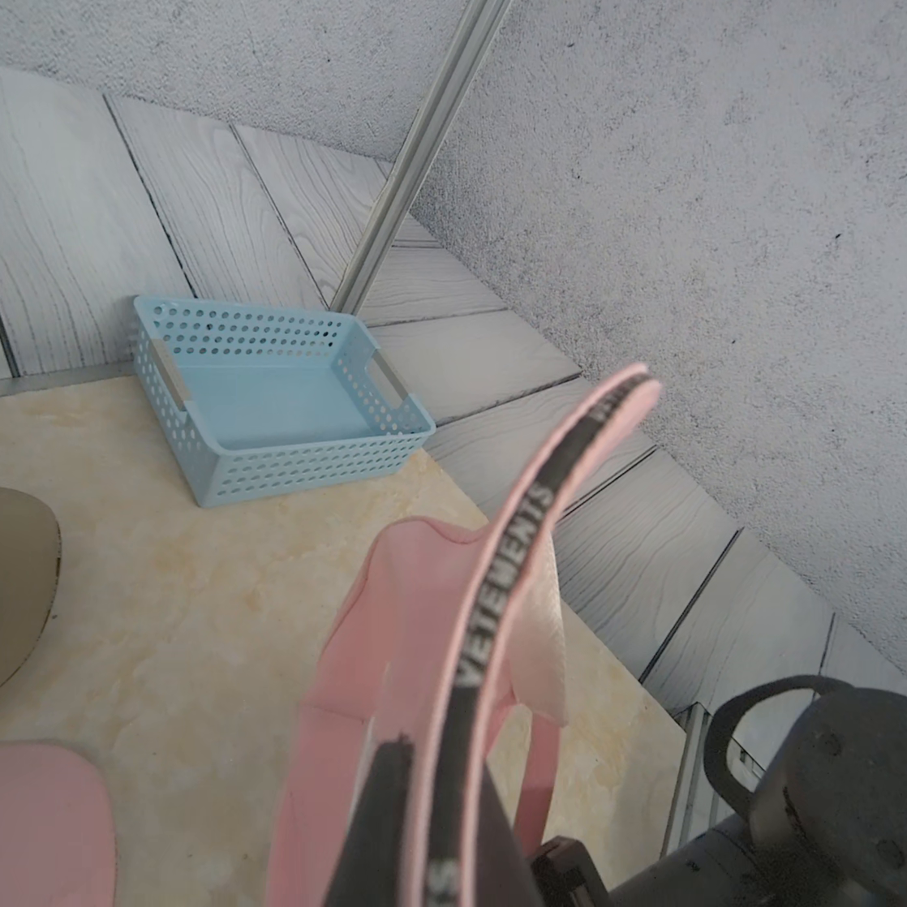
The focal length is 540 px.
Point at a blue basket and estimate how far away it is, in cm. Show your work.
Location: (287, 408)
Endpoints: (268, 307), (301, 489)
Apparent span = √((301 - 268)² + (489 - 307)²) = 185 px
Real span ≈ 21.0 cm
Distance from the camera = focal length × real span / apparent span = 540 × 21.0 / 185 = 61.3 cm
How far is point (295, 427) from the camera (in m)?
0.642
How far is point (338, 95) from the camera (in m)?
0.573
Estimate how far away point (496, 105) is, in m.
0.661
